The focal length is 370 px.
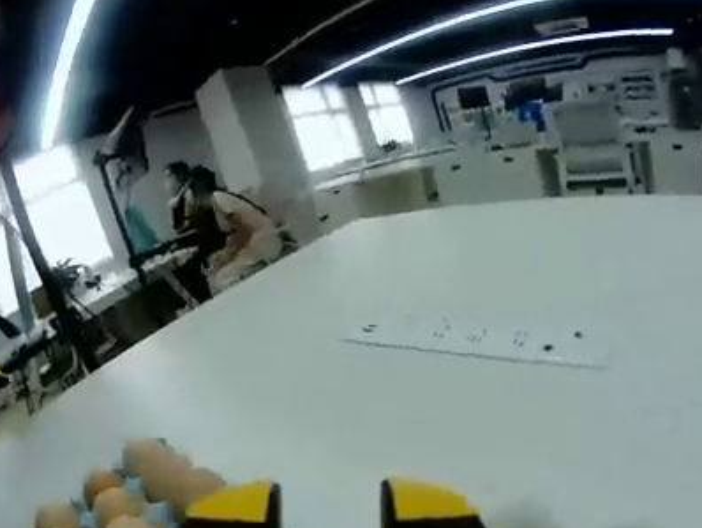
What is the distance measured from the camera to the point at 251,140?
398.7 centimetres

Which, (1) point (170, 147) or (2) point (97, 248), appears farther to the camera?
(1) point (170, 147)

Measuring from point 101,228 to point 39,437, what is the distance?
4.17 metres

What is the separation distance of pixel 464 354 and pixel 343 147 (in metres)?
5.97

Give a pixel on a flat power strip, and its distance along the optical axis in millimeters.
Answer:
(477, 338), 325 millimeters

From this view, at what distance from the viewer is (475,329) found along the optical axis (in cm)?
34.1

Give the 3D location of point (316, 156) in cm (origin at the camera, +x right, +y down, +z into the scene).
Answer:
(-51.0, -166.5, 551.8)

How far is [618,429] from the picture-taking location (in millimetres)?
167

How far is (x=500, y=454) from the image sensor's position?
0.623 ft

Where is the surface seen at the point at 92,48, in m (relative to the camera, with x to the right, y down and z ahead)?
(-2.182, -1.996, 2.244)

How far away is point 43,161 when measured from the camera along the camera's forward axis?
10.089ft

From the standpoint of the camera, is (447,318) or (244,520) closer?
(244,520)

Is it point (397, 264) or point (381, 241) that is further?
point (381, 241)

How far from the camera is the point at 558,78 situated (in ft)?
17.03

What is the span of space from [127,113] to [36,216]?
294.0cm

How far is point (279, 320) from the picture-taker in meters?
0.52

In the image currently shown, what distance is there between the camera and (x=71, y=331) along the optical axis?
662mm

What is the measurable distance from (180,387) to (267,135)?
4.22 m
